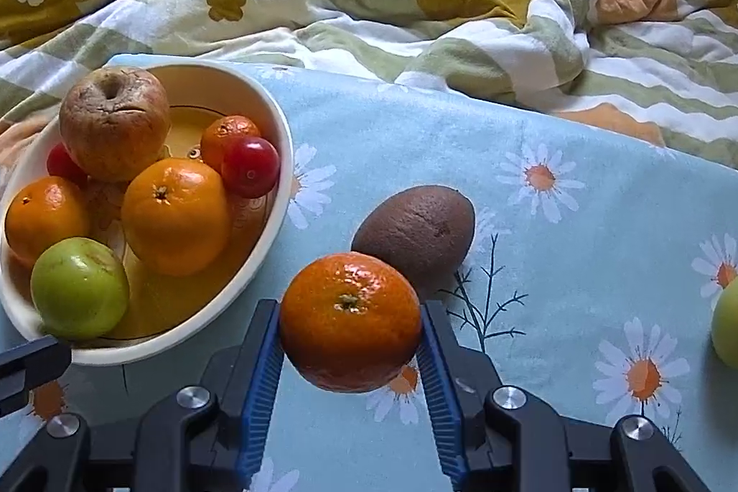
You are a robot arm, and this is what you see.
- To keep a tool well away from the green apple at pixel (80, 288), on which side of the kiwi should it wait, left or right in the image?
- Right
- A curtain drawn across the picture starting from the right side would cover which first, the kiwi or the green apple?
- The kiwi
- A robot reported the small orange at pixel (351, 314) as the less distant object compared with the green apple. Was that report accurate?
- Yes
- Looking from the bottom of the picture upward, is the kiwi seen earlier than the small orange at pixel (351, 314)?
- No
